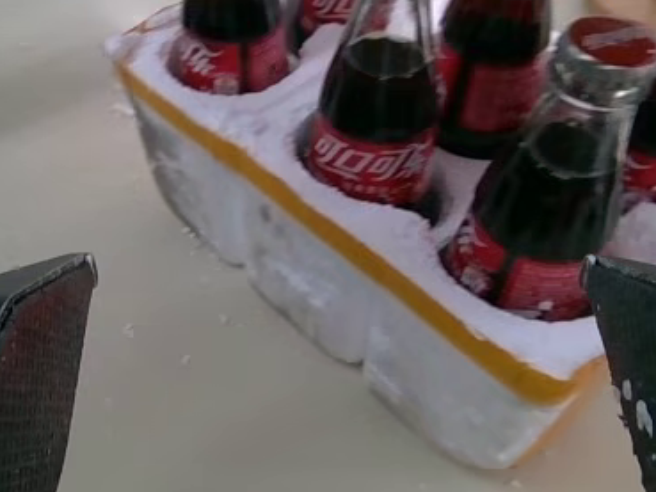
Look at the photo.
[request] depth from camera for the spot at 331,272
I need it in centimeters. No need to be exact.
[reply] 28 cm
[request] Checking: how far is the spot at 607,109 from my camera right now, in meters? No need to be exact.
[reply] 0.21 m
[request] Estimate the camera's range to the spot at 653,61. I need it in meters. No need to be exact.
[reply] 0.21 m
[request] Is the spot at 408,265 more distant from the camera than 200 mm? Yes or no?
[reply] Yes
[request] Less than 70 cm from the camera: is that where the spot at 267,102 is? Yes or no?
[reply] Yes
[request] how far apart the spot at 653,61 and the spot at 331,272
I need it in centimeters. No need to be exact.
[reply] 13 cm
